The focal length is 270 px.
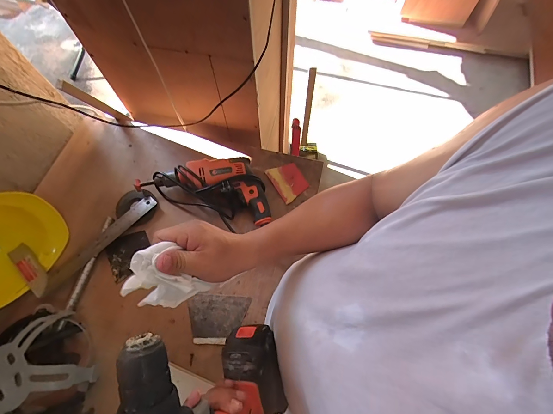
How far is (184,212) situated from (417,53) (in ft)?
8.217

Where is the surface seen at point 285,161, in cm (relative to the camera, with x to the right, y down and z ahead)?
(2.5, -12.6, 76.0)

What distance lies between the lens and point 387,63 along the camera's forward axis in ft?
7.734

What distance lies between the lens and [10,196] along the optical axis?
0.550 metres

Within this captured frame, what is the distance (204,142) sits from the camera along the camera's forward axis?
2.547 ft

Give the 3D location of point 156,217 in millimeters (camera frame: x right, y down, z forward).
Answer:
(-302, 27, 686)

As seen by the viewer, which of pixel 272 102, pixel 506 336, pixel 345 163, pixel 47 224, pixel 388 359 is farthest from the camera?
pixel 345 163

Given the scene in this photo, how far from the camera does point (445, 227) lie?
222 mm

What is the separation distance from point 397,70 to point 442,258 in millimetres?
2547

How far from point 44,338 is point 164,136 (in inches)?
21.50

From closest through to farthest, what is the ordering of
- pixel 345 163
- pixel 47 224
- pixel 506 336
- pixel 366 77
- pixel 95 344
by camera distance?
pixel 506 336 < pixel 95 344 < pixel 47 224 < pixel 366 77 < pixel 345 163

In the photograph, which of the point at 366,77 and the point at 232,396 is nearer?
the point at 232,396

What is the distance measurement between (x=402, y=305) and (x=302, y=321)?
0.138 m

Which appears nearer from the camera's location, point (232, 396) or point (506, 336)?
point (506, 336)

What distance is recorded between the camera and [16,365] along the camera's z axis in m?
0.449

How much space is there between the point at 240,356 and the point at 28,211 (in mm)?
577

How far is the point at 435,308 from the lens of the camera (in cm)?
20.3

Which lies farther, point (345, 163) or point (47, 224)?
point (345, 163)

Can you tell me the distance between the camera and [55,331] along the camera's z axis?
1.831 feet

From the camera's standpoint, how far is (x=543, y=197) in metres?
0.180

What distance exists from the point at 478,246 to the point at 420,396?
0.113m

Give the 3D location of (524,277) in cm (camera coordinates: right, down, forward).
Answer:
(15.3, 4.4, 16.9)

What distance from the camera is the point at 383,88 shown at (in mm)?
2170
